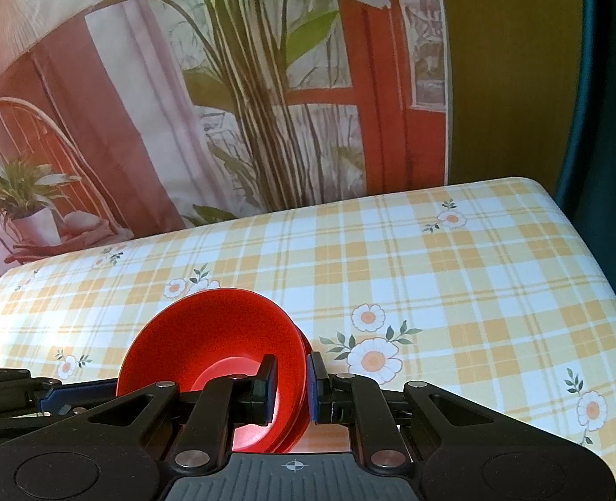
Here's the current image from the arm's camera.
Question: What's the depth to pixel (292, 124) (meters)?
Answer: 0.377 metres

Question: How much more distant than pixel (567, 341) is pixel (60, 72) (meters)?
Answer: 0.110 metres

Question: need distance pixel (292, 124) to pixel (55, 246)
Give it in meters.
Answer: 0.530 metres

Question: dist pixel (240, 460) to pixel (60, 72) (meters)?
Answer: 0.491 metres

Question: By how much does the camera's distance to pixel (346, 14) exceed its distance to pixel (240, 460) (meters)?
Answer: 0.228 metres

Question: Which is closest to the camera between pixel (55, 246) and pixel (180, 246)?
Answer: pixel (180, 246)

